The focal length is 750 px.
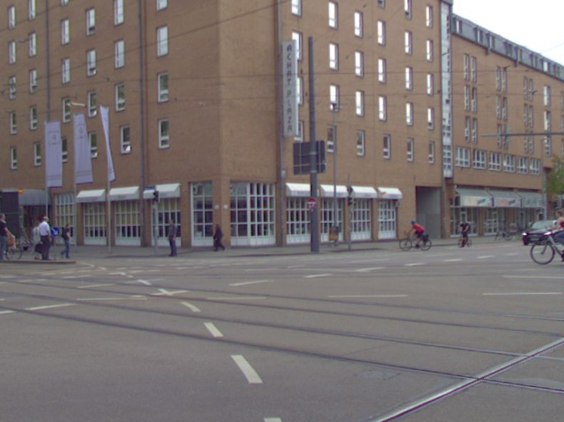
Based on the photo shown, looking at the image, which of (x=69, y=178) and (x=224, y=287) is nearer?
(x=224, y=287)

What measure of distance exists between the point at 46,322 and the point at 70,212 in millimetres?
43074

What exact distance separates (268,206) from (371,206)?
12078mm

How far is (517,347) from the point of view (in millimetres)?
8880

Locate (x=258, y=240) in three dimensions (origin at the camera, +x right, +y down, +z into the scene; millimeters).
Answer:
(-1421, 1725, 44850)

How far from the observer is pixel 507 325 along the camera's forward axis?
10.7 meters

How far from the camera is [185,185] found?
1723 inches

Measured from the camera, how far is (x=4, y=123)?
59.1m

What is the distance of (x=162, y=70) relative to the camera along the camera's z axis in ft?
148

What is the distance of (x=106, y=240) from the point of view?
49.2m

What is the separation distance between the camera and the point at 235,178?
4278 centimetres

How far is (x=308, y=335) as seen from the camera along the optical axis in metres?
9.92

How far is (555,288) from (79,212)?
40651 millimetres

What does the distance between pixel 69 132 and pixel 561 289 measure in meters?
42.6

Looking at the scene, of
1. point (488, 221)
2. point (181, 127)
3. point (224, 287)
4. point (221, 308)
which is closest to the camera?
point (221, 308)

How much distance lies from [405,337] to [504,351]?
4.29 feet

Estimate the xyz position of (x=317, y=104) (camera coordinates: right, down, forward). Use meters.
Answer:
(1.89, -5.73, 42.00)

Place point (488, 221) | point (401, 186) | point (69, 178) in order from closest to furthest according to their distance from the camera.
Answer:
point (69, 178), point (401, 186), point (488, 221)

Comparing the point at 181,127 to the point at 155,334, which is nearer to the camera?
the point at 155,334

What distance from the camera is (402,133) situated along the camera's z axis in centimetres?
5945

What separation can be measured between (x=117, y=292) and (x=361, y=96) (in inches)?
1599

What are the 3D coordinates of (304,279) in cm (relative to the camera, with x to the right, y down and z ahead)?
(55, 170, 1947)

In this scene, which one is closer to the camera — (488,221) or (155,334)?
(155,334)
